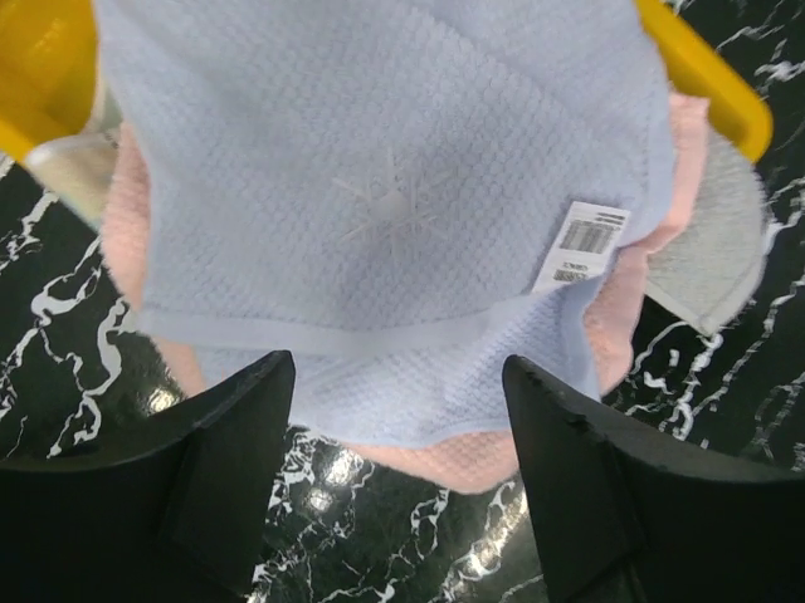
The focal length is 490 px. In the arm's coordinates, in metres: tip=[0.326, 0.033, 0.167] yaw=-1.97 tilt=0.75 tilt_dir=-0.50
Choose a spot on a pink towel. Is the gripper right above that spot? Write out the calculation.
Pink towel: pixel (468, 464)
Where the gripper would land: (387, 334)
Gap right in the picture ~ 0.044 m
Gap up in the picture ~ -0.075 m
Picture right, in the arm's axes = (cos(yaw), sin(yaw)) = (cos(-1.97), sin(-1.97)) = (-0.389, -0.921)
Picture up, in the arm's axes = (-sin(yaw), cos(yaw)) = (0.921, -0.389)
Move = gap right * picture right + gap up * picture up = 0.044 * (-0.389, -0.921) + (-0.075) * (0.921, -0.389) = (-0.086, -0.011) m
Target = tip + move = (0.326, 0.033) + (-0.086, -0.011) = (0.240, 0.022) m
Length of the move = sqrt((-0.086)**2 + (-0.011)**2) = 0.087 m
Lined up (within 0.02 m)? 0.087 >= 0.02, so no
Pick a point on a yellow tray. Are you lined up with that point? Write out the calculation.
Yellow tray: pixel (45, 34)
Where the gripper would land: (387, 334)
Gap right in the picture ~ -0.183 m
Gap up in the picture ~ 0.150 m
Picture right, in the arm's axes = (cos(yaw), sin(yaw)) = (cos(-1.97), sin(-1.97)) = (-0.389, -0.921)
Picture up, in the arm's axes = (-sin(yaw), cos(yaw)) = (0.921, -0.389)
Move = gap right * picture right + gap up * picture up = -0.183 * (-0.389, -0.921) + 0.150 * (0.921, -0.389) = (0.209, 0.110) m
Target = tip + move = (0.326, 0.033) + (0.209, 0.110) = (0.535, 0.143) m
Length of the move = sqrt(0.209**2 + 0.110**2) = 0.236 m
Lined up (within 0.02 m)? 0.236 >= 0.02, so no
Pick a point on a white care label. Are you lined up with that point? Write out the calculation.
White care label: pixel (580, 254)
Where the gripper would land: (387, 334)
Gap right in the picture ~ 0.078 m
Gap up in the picture ~ 0.035 m
Picture right, in the arm's axes = (cos(yaw), sin(yaw)) = (cos(-1.97), sin(-1.97)) = (-0.389, -0.921)
Picture up, in the arm's axes = (-sin(yaw), cos(yaw)) = (0.921, -0.389)
Move = gap right * picture right + gap up * picture up = 0.078 * (-0.389, -0.921) + 0.035 * (0.921, -0.389) = (0.002, -0.085) m
Target = tip + move = (0.326, 0.033) + (0.002, -0.085) = (0.328, -0.052) m
Length of the move = sqrt(0.002**2 + (-0.085)**2) = 0.085 m
Lined up (within 0.02 m)? 0.085 >= 0.02, so no
